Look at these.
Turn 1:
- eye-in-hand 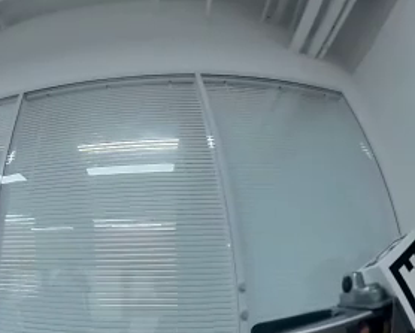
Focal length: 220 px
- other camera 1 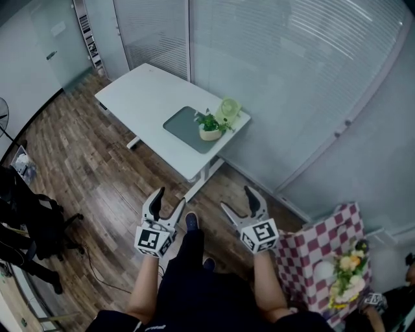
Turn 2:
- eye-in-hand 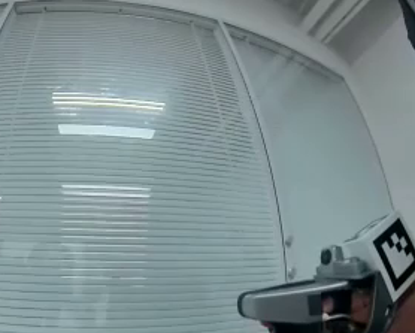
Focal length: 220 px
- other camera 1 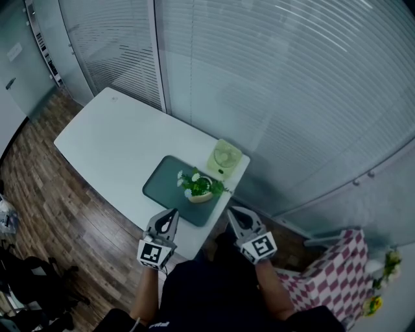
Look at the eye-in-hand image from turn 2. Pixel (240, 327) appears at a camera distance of 23 inches.
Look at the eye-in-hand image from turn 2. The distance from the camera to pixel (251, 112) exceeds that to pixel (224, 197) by 10 inches.
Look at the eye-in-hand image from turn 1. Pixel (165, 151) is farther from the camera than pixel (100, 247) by 12 inches.
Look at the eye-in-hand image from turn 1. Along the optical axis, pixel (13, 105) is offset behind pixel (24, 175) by 9 inches.
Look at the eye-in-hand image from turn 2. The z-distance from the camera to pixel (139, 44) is 37 inches.
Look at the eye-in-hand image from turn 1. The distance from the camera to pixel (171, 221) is 35 inches.
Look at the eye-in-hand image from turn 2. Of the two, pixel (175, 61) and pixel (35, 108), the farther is pixel (175, 61).
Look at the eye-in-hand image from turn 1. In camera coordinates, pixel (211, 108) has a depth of 50 inches.
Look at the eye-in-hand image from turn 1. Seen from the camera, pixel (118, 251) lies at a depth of 30 inches.
